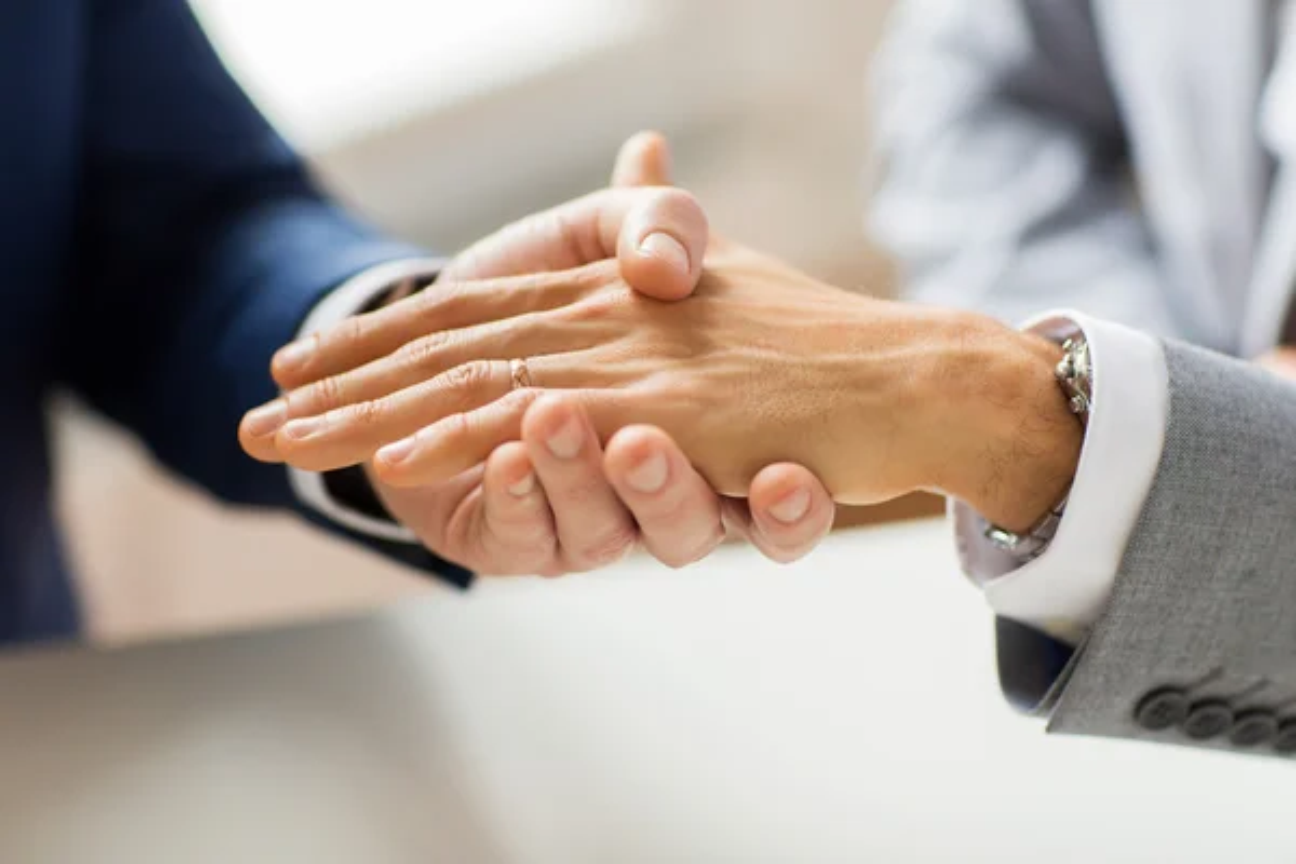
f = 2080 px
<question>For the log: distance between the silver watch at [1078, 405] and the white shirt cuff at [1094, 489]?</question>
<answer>Close to 2.8 cm.</answer>
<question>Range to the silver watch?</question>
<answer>It's about 54.7 cm away.</answer>
